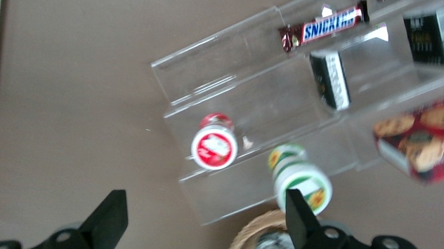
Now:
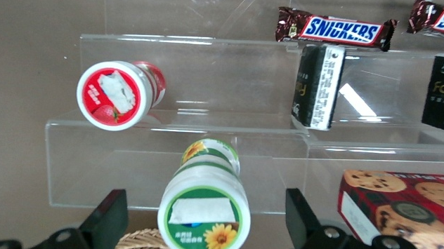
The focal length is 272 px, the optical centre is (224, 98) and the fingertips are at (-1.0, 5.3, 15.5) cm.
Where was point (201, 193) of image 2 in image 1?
[296, 182]
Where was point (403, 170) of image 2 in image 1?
[413, 105]
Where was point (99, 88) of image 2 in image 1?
[205, 148]
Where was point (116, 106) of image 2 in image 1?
[220, 153]
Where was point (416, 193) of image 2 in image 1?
[421, 125]
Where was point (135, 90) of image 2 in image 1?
[225, 139]
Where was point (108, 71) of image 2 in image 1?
[206, 136]
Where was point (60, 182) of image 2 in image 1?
[202, 210]
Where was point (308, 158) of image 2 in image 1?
[345, 128]
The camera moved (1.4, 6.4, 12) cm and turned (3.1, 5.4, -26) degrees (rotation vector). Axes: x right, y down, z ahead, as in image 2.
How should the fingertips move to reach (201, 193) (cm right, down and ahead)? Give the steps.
Match in image 1: (296, 182)
Lens distortion: small
Corrected for the turn = (296, 182) rotated by (-3.1, -5.4, 26) degrees = (224, 214)
Shift in x = 224 - 201 = 23 px
Pixels from centre = 224 - 224 = 0 px
Depth = (focal length · move right - pixels from centre · move ahead) / shift = (272 · 1.4 - 0 · 12) / 23 = (380.8 - 0) / 23 = 380.8 / 23 = 16.6 cm
Right of the camera = (x - centre x) · depth / focal length = (201 - 224) · 16.6 / 272 = -1.4 cm
Down from the camera = (y - centre y) · depth / focal length = (193 - 98) · 16.6 / 272 = 5.8 cm
From the fingertips = (right, down, depth) - fingertips = (-1.4, 5.8, 16.6) - (-1.0, 5.3, 15.5) = (-0.4, 0.5, 1.1) cm
Between the fingers? maybe
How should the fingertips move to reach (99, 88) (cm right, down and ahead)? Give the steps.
Match in image 1: (205, 148)
Lens distortion: small
Corrected for the turn = (205, 148) rotated by (-3.1, -5.4, 26) degrees = (156, 144)
Shift in x = 156 - 99 = 57 px
Pixels from centre = 156 - 224 = -68 px
Depth = (focal length · move right - pixels from centre · move ahead) / shift = (272 · 1.4 - (-68) · 12) / 57 = (380.8 - (-816)) / 57 = 1196.8 / 57 = 21.0 cm
Right of the camera = (x - centre x) · depth / focal length = (99 - 224) · 21.0 / 272 = -9.7 cm
Down from the camera = (y - centre y) · depth / focal length = (88 - 98) · 21.0 / 272 = -0.8 cm
From the fingertips = (right, down, depth) - fingertips = (-9.7, -0.8, 21.0) - (-1.0, 5.3, 15.5) = (-8.7, -6.1, 5.5) cm
Between the fingers? no
